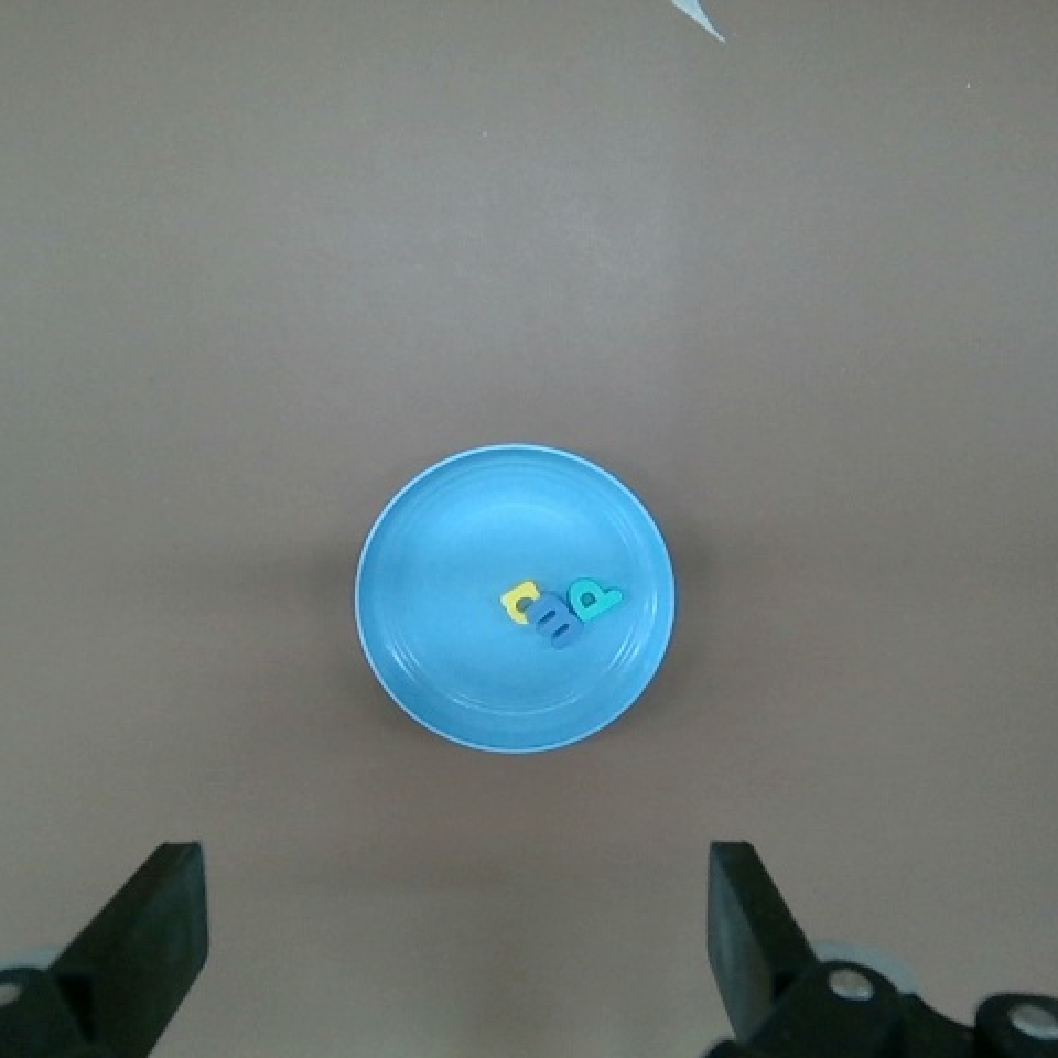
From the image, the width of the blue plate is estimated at 20 cm.
